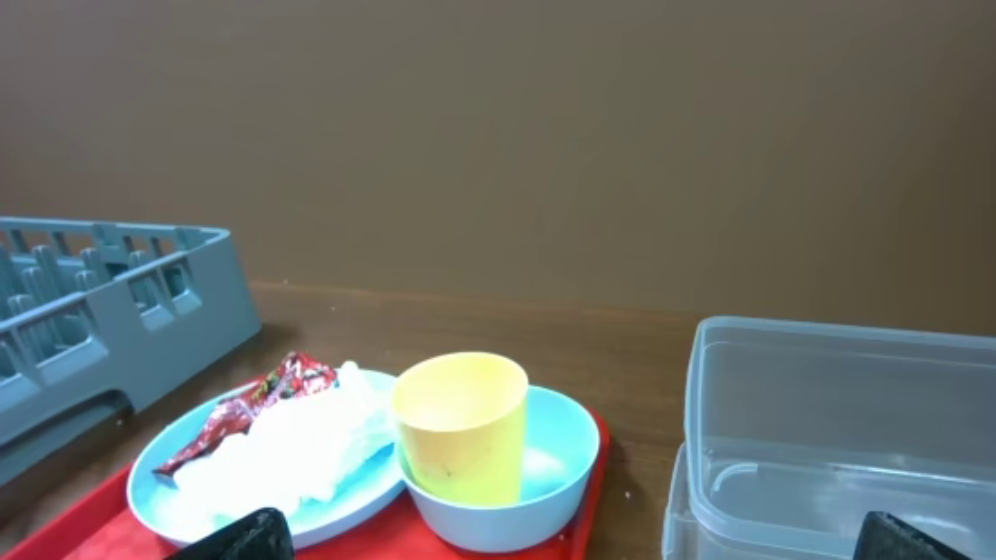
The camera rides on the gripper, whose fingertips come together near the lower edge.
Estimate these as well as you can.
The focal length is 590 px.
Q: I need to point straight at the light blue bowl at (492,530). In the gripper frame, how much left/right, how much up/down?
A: 44mm left and 157mm down.
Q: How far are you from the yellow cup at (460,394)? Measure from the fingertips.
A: 260mm.
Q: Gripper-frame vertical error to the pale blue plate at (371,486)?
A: 174mm down.
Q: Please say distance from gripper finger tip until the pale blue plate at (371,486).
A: 306mm.
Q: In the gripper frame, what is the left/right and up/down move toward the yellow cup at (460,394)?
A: 68mm left and 111mm down.
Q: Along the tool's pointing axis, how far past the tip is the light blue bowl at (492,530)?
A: 164mm.
